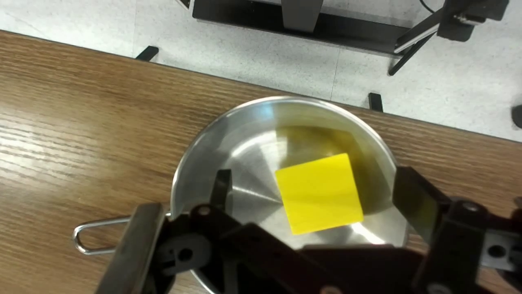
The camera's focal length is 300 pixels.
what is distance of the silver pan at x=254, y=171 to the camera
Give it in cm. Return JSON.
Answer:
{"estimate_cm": 19.1}
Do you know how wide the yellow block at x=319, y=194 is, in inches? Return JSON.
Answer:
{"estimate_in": 1.7}
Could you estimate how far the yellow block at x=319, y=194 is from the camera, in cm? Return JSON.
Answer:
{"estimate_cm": 16.9}
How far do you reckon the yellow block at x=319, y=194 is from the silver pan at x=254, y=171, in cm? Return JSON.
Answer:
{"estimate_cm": 4.4}
